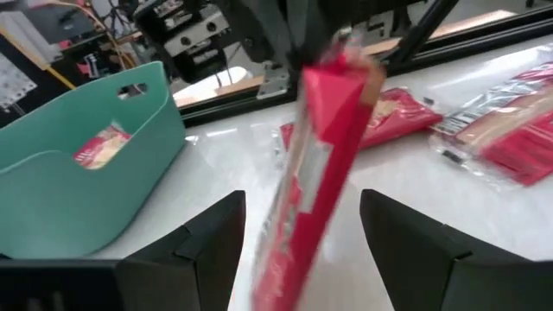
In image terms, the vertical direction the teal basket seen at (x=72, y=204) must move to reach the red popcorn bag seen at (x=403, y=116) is up.
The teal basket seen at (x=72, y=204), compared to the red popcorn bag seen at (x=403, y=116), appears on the left side in the image.
